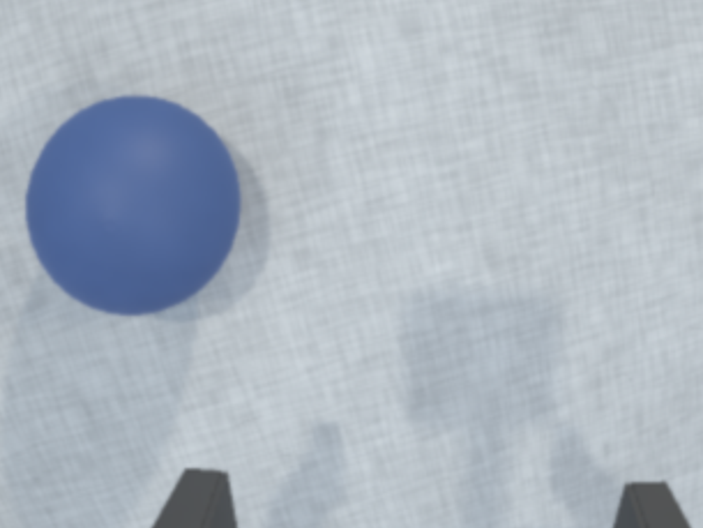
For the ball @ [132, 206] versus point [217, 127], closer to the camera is the ball @ [132, 206].
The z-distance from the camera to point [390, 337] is 26.4 cm.
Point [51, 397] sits 25.3 cm from the camera.
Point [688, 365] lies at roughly 28.5 cm from the camera.
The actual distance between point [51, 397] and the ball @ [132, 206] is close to 11.7 cm.
